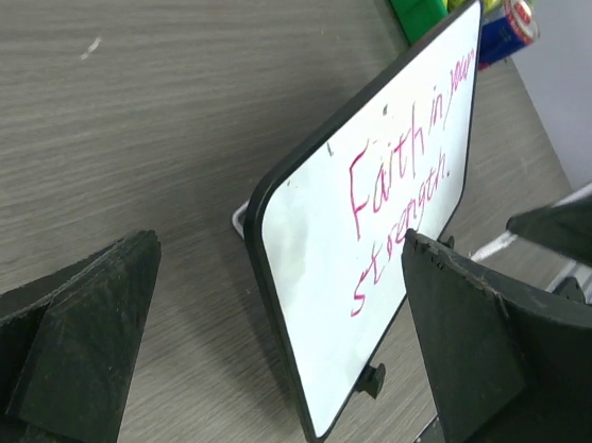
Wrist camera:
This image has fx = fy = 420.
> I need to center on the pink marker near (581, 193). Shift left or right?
right
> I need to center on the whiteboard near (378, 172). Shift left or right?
right
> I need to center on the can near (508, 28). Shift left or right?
right
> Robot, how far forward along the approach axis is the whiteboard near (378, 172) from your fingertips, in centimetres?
8.1
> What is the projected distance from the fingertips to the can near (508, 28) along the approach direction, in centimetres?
29.2
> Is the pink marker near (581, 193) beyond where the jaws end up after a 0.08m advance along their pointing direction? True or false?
true
